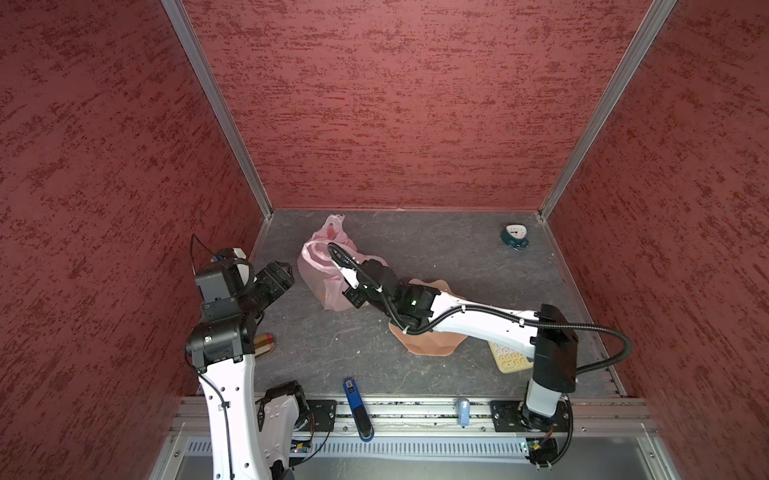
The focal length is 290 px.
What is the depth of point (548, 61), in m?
0.819
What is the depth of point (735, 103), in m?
0.577
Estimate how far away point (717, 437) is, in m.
0.607
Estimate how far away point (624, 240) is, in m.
0.854
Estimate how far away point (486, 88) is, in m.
0.872
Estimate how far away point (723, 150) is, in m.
0.597
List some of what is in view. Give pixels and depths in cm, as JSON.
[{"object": "blue black utility knife", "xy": [364, 428], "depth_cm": 70.0}, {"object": "teal twin-bell alarm clock", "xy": [514, 236], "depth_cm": 110.8}]
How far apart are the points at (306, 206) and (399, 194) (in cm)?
41.7
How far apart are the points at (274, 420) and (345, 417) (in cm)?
24.5
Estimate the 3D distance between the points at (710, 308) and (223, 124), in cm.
137.7
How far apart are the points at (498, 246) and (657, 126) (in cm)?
56.6
